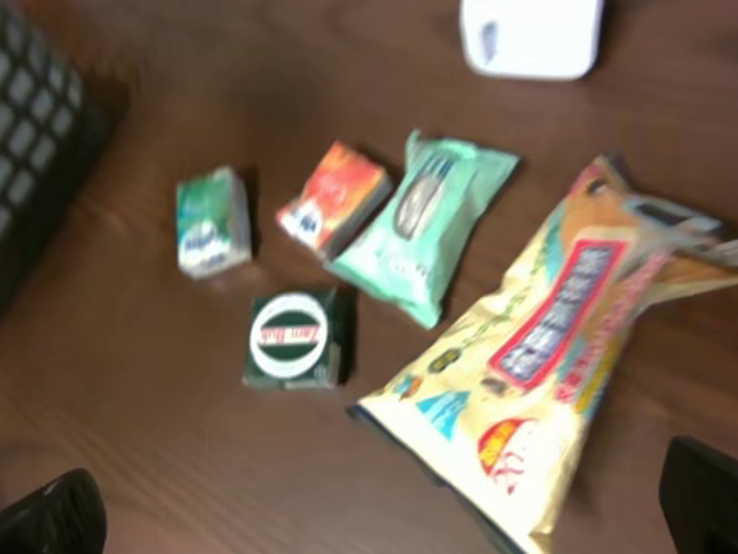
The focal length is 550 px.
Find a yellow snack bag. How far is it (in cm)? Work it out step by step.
Location: (488, 406)
Edge pixels: (453, 486), (693, 212)
Apparent size = sqrt((693 - 453)^2 + (486 - 212)^2) = 364 px
Physical size: about 17.3 cm
Depth = focal length * physical size / apparent size = 550 * 17.3 / 364 = 26.1 cm
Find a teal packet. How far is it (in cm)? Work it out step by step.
Location: (401, 259)
Edge pixels: (381, 297), (460, 140)
Apparent size = sqrt((460 - 381)^2 + (297 - 140)^2) = 176 px
Physical size: about 11.6 cm
Depth = focal length * physical size / apparent size = 550 * 11.6 / 176 = 36.2 cm
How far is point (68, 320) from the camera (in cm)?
47.0
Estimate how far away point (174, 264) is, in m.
0.449
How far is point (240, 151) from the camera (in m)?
0.468
